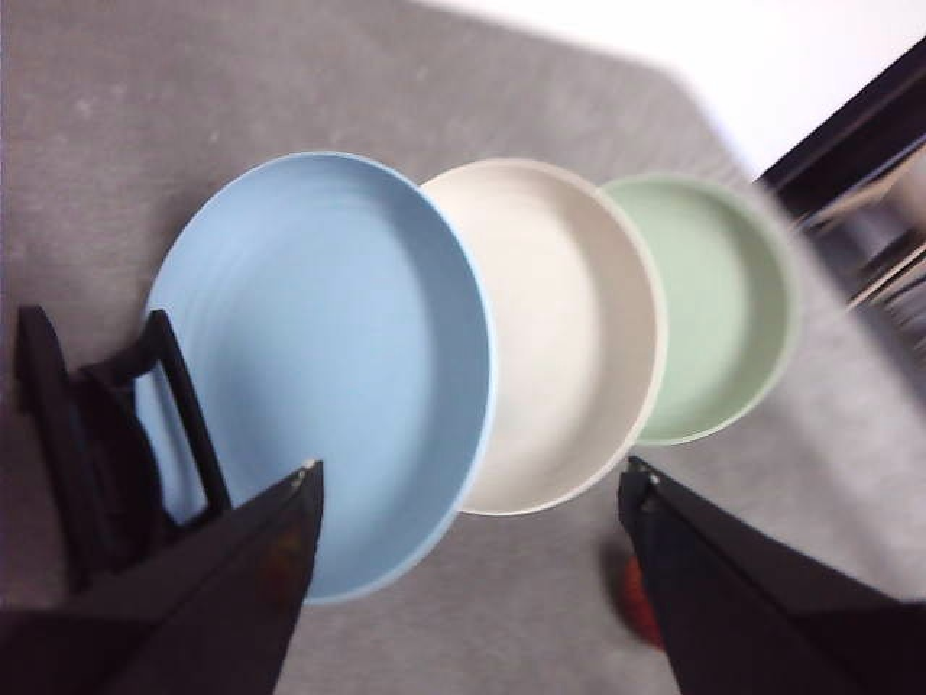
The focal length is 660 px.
1. Fingertips to the blue plate at pixel <326, 364>, what's the distance? Answer in a sentence.
The Euclidean distance from the gripper fingertips to the blue plate at pixel <326, 364> is 19.9 cm.
